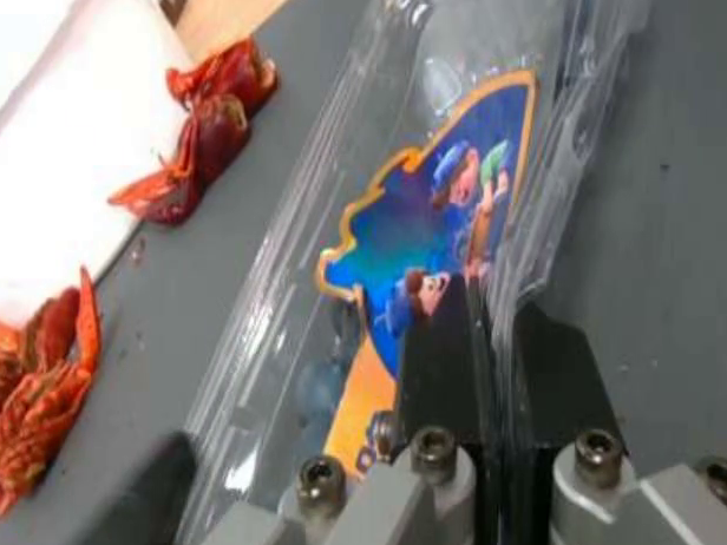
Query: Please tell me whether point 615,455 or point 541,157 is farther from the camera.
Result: point 541,157
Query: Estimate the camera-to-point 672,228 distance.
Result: 126 mm
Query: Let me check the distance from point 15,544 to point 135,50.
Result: 214 mm
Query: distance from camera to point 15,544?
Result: 282 mm
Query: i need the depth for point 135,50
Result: 366 mm
